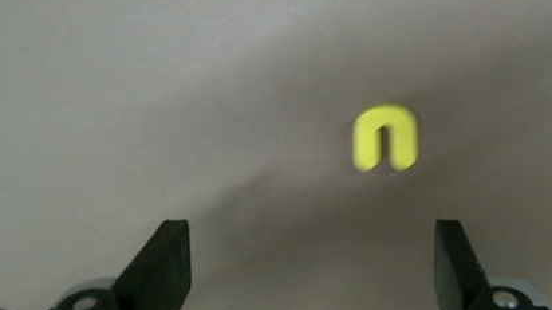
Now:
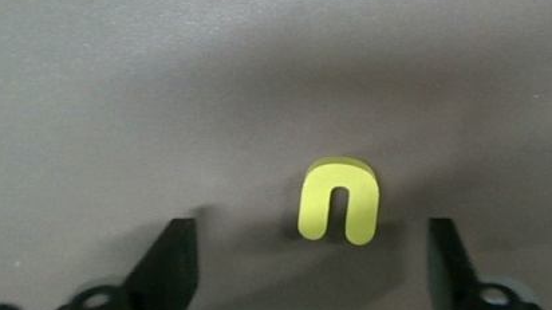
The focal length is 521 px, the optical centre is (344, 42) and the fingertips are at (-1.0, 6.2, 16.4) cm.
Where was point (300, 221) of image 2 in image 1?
[354, 157]
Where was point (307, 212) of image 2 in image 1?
[359, 149]
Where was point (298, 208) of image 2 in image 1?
[351, 148]
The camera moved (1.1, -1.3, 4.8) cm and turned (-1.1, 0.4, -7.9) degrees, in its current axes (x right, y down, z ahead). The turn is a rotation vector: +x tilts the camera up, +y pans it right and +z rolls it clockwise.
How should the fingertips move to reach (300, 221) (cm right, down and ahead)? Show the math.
In image 1: (354, 157)
Lens distortion: small
Corrected for the turn = (354, 157) rotated by (1.1, -0.4, 7.9) degrees = (335, 147)
Parallax in y = 147 - 221 = -74 px
Pixels from centre = 147 - 42 = 105 px
Depth = (focal length × move down - pixels from centre × move ahead) / parallax = (521 × (-1.3) - 105 × 4.8) / (-74) = (-677.3 - 504) / (-74) = -1181.3 / (-74) = 16.0 cm
Right of the camera = (x - centre x) × depth / focal length = (300 - 344) × 16.0 / 521 = -1.4 cm
Down from the camera = (y - centre y) × depth / focal length = (221 - 42) × 16.0 / 521 = 5.5 cm
Offset = (right, down, depth) - fingertips = (-1.4, 5.5, 16.0) - (-1.0, 6.2, 16.4) = (-0.4, -0.7, -0.4) cm
Between the fingers? yes
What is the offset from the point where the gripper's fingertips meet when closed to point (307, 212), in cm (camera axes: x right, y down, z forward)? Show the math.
In image 1: (359, 149)
Lens distortion: small
Corrected for the turn = (359, 149) rotated by (1.1, -0.4, 7.9) degrees = (341, 139)
Parallax in y = 139 - 212 = -73 px
Pixels from centre = 139 - 42 = 97 px
Depth = (focal length × move down - pixels from centre × move ahead) / parallax = (521 × (-1.3) - 97 × 4.8) / (-73) = (-677.3 - 465.6) / (-73) = -1142.9 / (-73) = 15.7 cm
Right of the camera = (x - centre x) × depth / focal length = (307 - 344) × 15.7 / 521 = -1.1 cm
Down from the camera = (y - centre y) × depth / focal length = (212 - 42) × 15.7 / 521 = 5.1 cm
Offset = (right, down, depth) - fingertips = (-1.1, 5.1, 15.7) - (-1.0, 6.2, 16.4) = (-0.1, -1.1, -0.7) cm
Between the fingers? maybe
